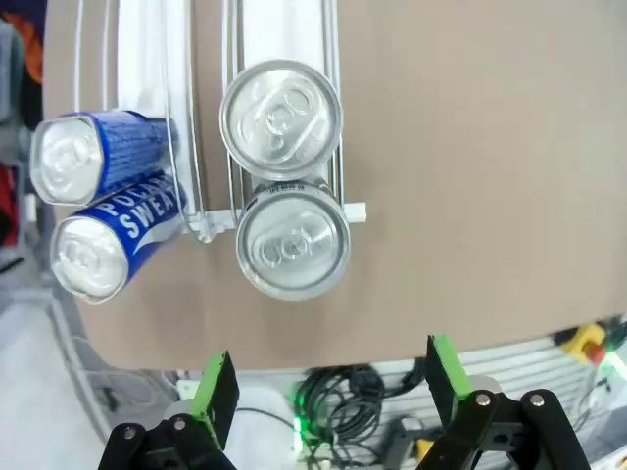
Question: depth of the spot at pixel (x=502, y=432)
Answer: approx. 87mm

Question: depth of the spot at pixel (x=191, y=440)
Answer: approx. 88mm

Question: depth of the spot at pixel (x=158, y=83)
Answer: approx. 256mm

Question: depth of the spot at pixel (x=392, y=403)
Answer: approx. 575mm

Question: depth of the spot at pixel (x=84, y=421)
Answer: approx. 1361mm

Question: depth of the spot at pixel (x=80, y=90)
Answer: approx. 252mm

